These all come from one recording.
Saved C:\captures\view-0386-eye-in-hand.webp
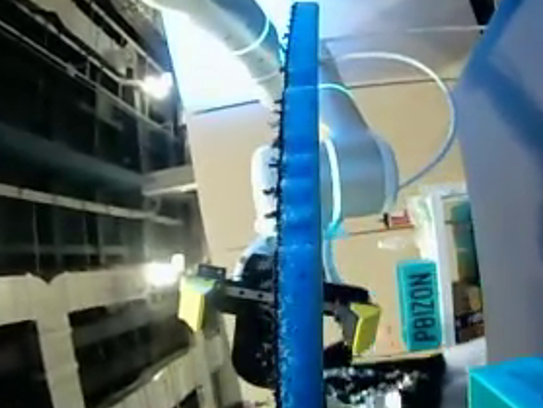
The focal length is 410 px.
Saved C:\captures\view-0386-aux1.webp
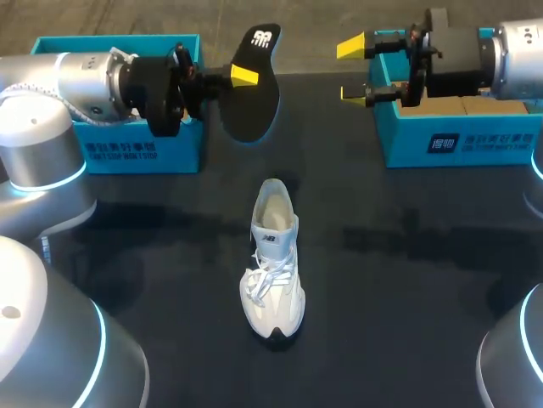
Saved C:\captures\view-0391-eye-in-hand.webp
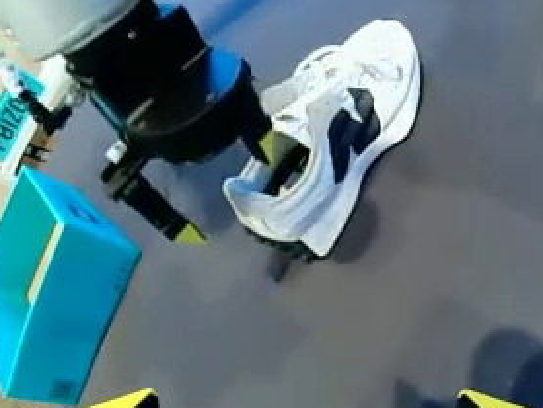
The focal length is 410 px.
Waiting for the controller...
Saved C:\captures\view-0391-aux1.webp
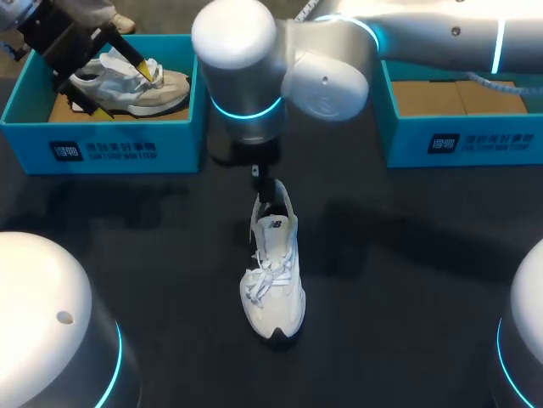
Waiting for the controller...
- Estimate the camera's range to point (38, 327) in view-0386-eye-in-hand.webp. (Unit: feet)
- 13.7 feet
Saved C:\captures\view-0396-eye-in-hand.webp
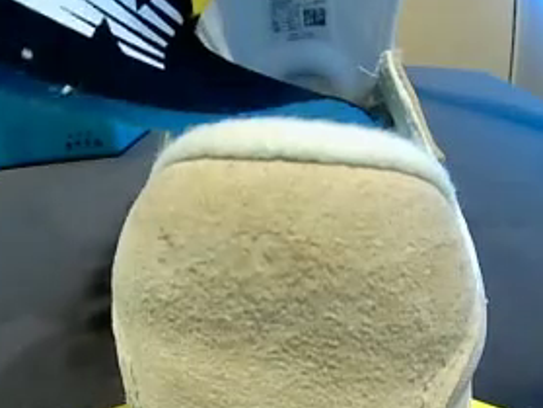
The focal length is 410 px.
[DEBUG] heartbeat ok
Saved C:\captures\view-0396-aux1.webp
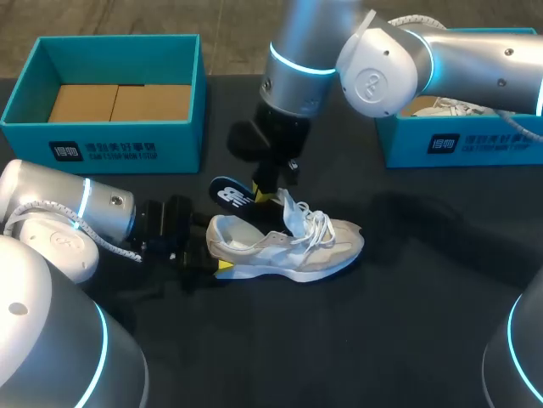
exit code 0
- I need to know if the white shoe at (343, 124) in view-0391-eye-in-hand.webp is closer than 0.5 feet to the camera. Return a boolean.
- False
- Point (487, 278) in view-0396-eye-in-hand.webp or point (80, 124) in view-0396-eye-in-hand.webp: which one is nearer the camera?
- Point (487, 278) in view-0396-eye-in-hand.webp
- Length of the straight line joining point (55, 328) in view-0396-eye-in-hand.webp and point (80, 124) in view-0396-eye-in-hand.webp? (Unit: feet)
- 1.0 feet
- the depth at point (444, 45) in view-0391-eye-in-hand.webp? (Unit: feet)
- 1.4 feet
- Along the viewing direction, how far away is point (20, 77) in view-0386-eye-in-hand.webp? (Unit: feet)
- 14.2 feet
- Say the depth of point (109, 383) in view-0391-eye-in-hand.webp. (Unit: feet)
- 1.8 feet
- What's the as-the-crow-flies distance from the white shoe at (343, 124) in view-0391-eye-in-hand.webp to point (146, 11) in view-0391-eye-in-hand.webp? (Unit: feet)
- 0.8 feet
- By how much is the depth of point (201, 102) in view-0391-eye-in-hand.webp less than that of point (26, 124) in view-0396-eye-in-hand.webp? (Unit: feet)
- 0.7 feet
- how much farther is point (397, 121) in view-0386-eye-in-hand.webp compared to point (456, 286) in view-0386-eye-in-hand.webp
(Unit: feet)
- 1.4 feet
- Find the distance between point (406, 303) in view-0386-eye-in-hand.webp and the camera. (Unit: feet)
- 5.7 feet
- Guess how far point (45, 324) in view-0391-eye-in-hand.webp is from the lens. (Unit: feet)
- 1.7 feet
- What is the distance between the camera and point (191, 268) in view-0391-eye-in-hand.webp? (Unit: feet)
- 1.8 feet
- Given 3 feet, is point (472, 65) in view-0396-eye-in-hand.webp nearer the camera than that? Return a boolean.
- False
